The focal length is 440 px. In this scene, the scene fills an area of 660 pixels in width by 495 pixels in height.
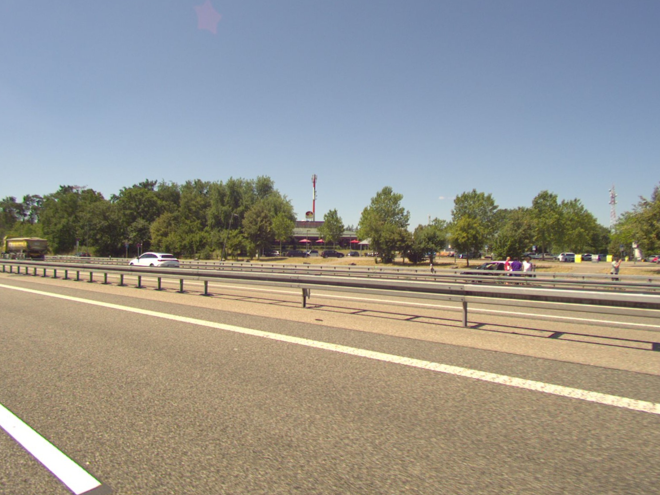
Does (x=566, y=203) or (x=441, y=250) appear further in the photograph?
(x=566, y=203)

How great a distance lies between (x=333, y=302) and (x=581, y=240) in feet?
264

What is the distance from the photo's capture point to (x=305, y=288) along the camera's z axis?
10209mm

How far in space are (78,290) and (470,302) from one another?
13.5 meters

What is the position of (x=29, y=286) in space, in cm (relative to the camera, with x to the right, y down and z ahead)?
(-1167, 149, 1658)

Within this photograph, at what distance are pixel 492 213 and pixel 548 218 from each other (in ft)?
27.9

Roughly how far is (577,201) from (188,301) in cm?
8271

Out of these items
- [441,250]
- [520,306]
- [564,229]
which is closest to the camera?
[520,306]

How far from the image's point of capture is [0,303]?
11452mm

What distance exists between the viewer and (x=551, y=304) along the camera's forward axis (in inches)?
280

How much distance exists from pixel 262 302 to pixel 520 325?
642cm

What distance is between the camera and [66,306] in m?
10.9

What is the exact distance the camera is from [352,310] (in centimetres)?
1075

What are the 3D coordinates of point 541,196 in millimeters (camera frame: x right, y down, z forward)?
(29308, -6859, 63265)

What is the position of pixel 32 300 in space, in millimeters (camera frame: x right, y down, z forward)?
(-8570, 1482, 12314)

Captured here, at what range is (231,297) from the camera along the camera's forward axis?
13.3 meters

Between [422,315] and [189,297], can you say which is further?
[189,297]

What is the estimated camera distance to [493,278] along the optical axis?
25.7m

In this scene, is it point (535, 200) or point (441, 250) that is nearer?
point (441, 250)

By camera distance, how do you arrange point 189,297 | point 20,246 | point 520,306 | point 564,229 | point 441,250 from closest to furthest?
point 520,306 → point 189,297 → point 441,250 → point 20,246 → point 564,229

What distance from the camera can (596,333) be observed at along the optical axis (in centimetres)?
816

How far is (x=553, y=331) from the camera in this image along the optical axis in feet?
26.6

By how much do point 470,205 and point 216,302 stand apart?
203 feet
